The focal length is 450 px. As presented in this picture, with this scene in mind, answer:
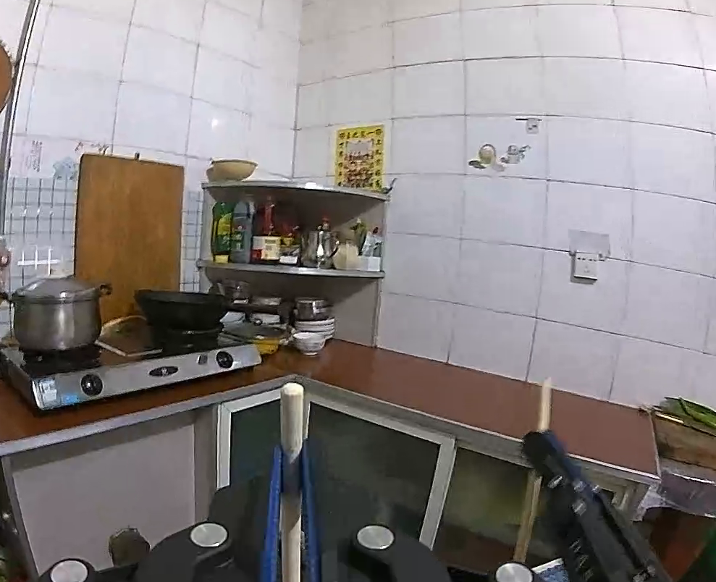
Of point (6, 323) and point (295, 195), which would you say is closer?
point (6, 323)

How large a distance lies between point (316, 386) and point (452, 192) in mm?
911

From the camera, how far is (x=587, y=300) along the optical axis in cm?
143.0

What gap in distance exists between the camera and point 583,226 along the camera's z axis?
4.700 ft

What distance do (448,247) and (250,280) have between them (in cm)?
83.0

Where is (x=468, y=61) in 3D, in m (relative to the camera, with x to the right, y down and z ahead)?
(0.473, -0.936, 1.620)

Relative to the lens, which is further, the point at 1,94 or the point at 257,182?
the point at 257,182

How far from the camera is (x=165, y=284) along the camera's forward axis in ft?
5.105

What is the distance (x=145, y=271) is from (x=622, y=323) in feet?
5.553

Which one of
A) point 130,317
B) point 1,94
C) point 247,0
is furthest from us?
point 247,0

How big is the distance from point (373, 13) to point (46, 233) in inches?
66.70

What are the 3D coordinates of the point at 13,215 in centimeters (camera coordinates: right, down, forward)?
(-102.8, -26.7, 105.6)

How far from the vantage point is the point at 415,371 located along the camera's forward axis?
1.562m

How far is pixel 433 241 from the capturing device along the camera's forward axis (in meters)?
1.749

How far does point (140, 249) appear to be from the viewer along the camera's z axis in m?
1.454

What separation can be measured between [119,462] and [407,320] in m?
1.220

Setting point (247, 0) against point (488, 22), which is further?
point (247, 0)

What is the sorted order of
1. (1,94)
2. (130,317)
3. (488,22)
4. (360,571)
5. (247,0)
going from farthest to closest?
(247,0), (488,22), (130,317), (1,94), (360,571)

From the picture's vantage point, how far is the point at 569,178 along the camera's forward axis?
144.9 cm

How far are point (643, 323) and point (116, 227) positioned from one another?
6.012 ft

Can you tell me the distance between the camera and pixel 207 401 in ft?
3.568

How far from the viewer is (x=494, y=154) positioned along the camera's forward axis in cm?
159.8

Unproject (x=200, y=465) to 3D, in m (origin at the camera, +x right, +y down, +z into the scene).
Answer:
(-0.448, 0.500, 1.163)
